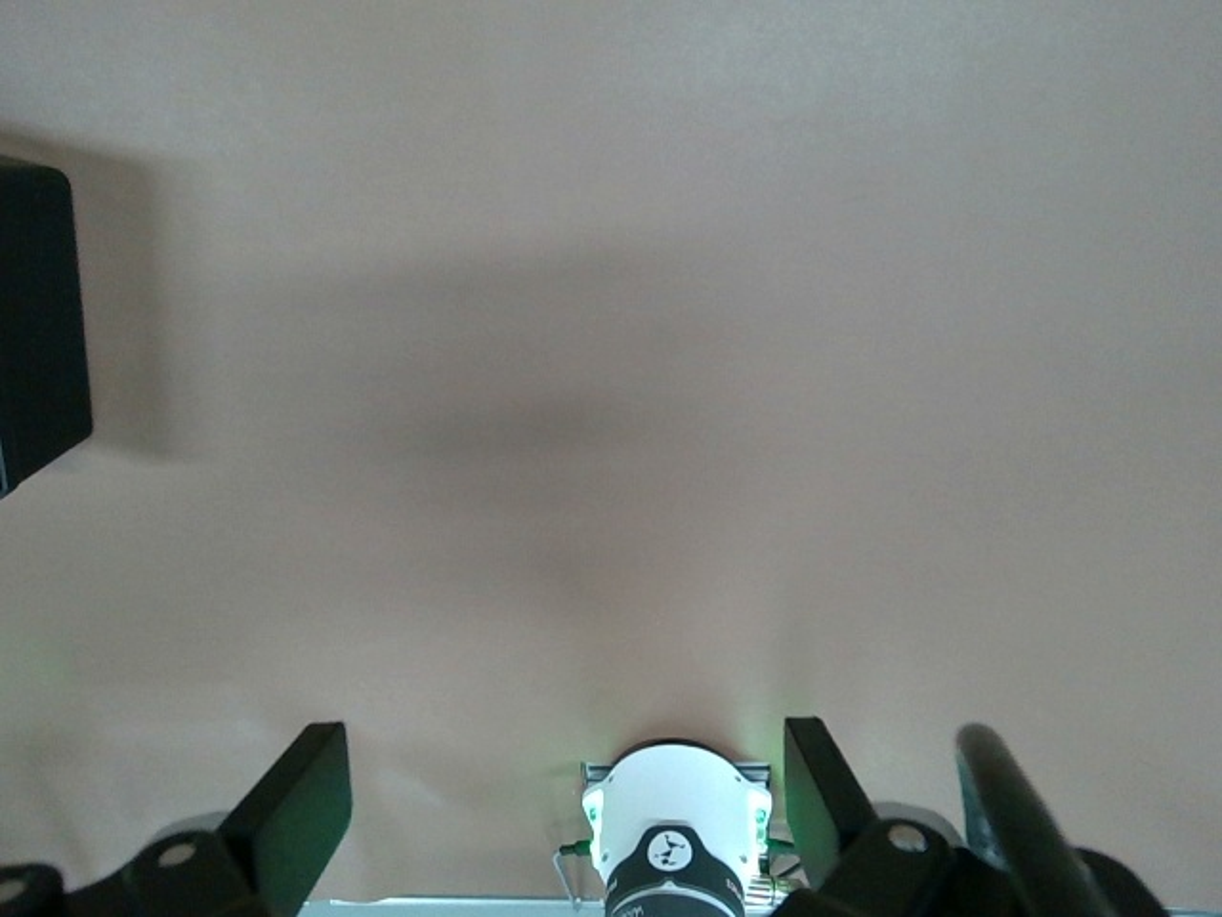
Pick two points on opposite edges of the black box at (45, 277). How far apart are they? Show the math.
Real size ≈ 22.4 cm
Edges: (45, 167), (45, 465)
Size in pixels = 465 − 167 = 298 px
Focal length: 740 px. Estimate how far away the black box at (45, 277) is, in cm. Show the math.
Distance from the camera = focal length × real size ÷ size in pixels = 740 × 22.4 ÷ 298 = 55.6 cm
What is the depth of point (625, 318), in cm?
55.8
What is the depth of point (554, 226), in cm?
53.5
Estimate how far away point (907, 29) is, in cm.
46.7
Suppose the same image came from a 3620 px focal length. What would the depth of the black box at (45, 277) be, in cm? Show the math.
Distance from the camera = focal length × real size ÷ size in pixels = 3620 × 22.4 ÷ 298 = 272.1 cm
